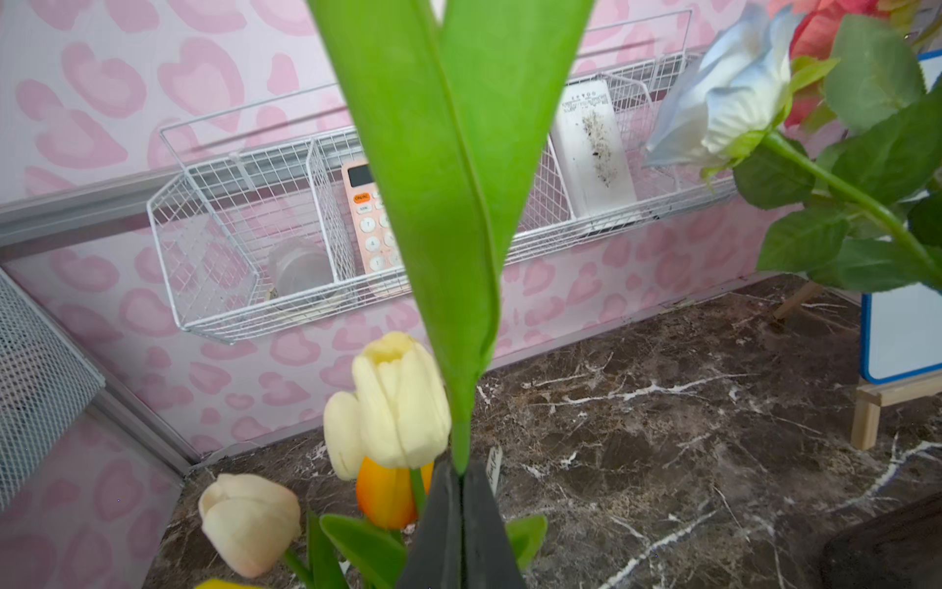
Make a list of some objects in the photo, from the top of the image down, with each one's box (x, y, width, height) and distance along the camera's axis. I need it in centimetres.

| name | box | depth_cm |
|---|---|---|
| light blue rose | [646, 4, 156, 163] | 14.9 |
| white rectangular box | [551, 80, 86, 137] | 33.5 |
| orange calculator | [341, 160, 61, 114] | 31.5 |
| clear plastic cup | [268, 237, 65, 59] | 30.5 |
| pale yellow tulip | [324, 332, 127, 148] | 10.4 |
| orange tulip | [356, 457, 77, 73] | 13.1 |
| pale yellow tulip | [198, 474, 103, 104] | 14.3 |

